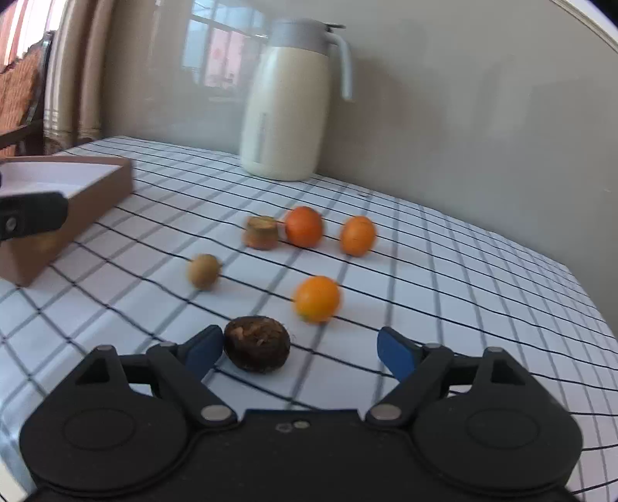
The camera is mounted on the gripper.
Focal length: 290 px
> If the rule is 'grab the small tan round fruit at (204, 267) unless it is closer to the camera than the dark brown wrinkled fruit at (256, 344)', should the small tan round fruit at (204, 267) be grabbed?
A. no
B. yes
B
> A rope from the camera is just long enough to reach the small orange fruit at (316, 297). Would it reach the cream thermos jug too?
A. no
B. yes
A
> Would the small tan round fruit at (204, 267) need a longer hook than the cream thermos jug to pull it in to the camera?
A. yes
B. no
B
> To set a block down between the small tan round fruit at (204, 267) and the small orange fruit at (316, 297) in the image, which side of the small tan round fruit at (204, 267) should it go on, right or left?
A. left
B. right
B
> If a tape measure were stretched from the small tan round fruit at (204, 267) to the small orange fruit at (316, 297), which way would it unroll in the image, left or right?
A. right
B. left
A
